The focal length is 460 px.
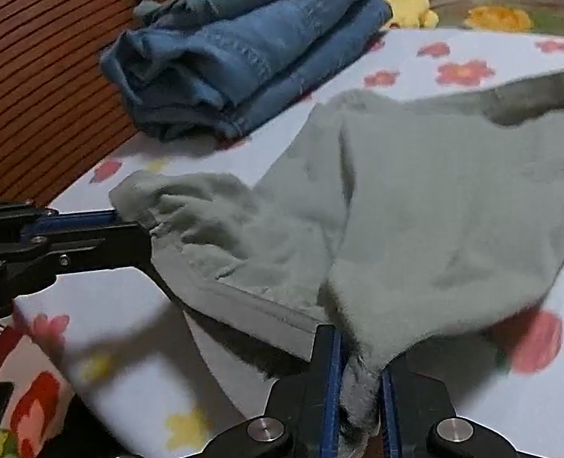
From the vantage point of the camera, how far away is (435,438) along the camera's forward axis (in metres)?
0.077

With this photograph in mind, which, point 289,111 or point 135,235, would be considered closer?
point 135,235

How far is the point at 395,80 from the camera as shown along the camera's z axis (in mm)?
403

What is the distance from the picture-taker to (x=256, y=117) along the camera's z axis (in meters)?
0.381

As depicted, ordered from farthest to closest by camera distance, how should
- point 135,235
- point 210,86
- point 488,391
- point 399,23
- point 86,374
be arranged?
point 399,23
point 210,86
point 86,374
point 135,235
point 488,391

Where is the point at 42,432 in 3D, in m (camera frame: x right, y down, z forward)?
(-0.349, 0.282, 0.586)

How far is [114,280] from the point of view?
291 mm

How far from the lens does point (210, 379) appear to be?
0.692ft

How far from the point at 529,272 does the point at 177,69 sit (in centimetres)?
29.3

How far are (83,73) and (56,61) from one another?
0.195 ft

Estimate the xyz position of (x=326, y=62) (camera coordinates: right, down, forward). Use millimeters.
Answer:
(38, -153, 427)

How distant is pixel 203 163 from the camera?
373mm

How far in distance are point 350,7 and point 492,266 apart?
350mm

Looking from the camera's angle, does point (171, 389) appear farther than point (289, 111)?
No

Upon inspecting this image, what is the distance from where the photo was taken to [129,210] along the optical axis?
7.86 inches

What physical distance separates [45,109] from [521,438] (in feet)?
2.731

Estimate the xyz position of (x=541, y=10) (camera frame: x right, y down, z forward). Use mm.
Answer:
(717, -634, 1140)

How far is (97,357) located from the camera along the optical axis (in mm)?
242

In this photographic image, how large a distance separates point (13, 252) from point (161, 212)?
66 millimetres

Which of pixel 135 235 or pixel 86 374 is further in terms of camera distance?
pixel 86 374

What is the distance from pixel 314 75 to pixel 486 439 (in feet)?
1.271

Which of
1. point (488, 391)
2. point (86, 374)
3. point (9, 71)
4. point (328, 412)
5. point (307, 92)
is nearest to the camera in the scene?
point (328, 412)

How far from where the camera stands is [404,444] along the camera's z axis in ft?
0.262
